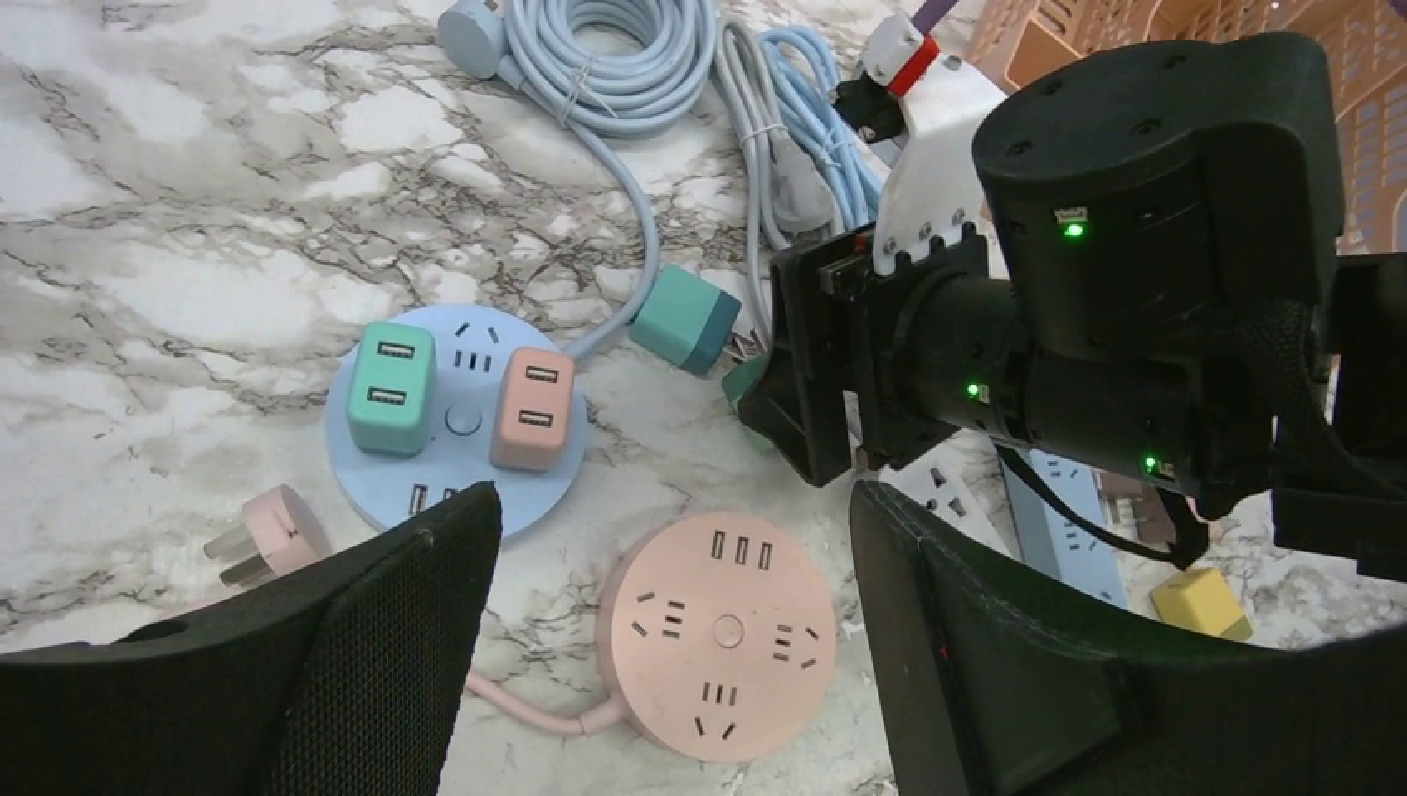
Q: Whats the length of the teal charger cube @ (x=394, y=372)
(Unit: inches) Return JSON.
A: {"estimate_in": 1.9}
Q: The pink round socket hub @ (x=715, y=626) is how far from the camera, in inches? Return JSON.
A: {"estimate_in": 12.6}
Q: Which of these two is further from the camera: the teal charger cube @ (x=394, y=372), the round light-blue power socket? Return JSON.
A: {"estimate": "round light-blue power socket"}
